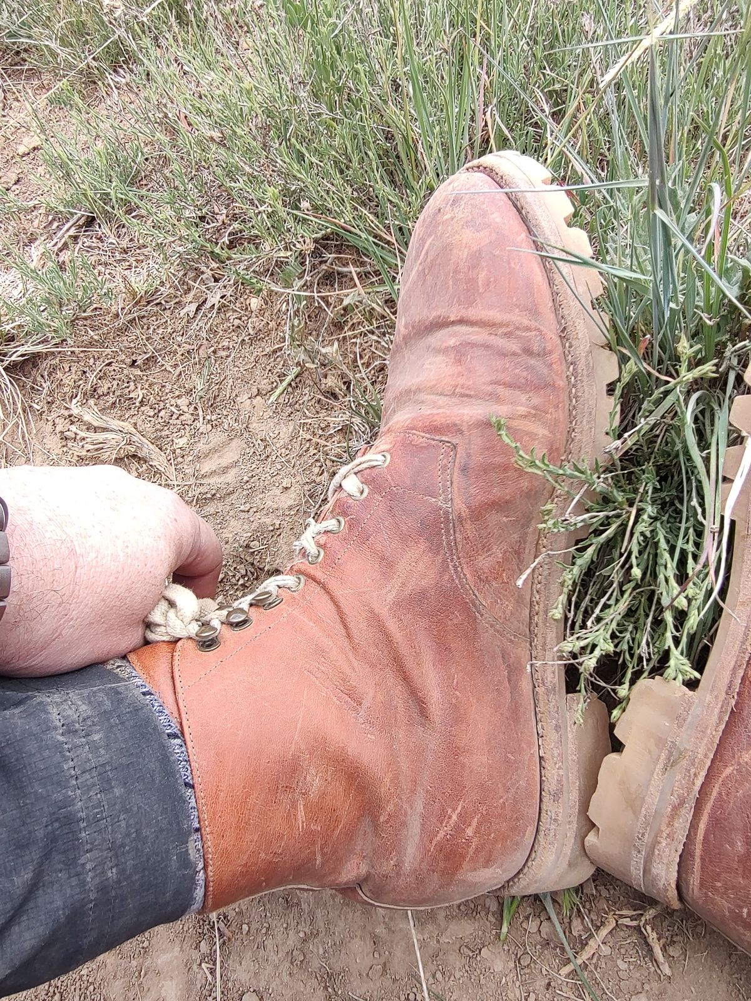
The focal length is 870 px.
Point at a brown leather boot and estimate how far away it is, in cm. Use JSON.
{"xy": [418, 599], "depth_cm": 35.0}
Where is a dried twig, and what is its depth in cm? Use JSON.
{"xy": [114, 440], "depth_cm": 51.4}
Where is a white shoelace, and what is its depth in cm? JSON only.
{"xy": [266, 595], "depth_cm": 34.3}
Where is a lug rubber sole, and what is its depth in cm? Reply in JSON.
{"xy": [585, 442], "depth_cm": 34.6}
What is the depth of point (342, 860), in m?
0.321
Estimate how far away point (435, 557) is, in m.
0.352
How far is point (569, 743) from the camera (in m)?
0.357
